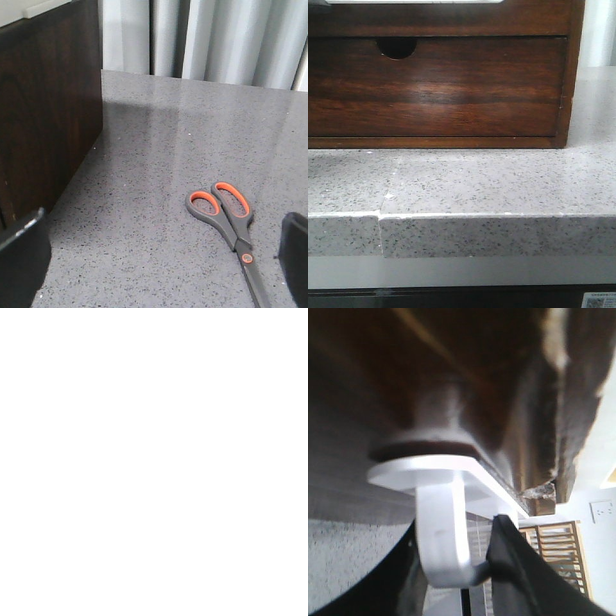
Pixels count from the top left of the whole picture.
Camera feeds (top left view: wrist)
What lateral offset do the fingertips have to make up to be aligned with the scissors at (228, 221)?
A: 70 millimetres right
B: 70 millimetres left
A
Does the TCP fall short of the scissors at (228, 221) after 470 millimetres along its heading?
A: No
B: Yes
A
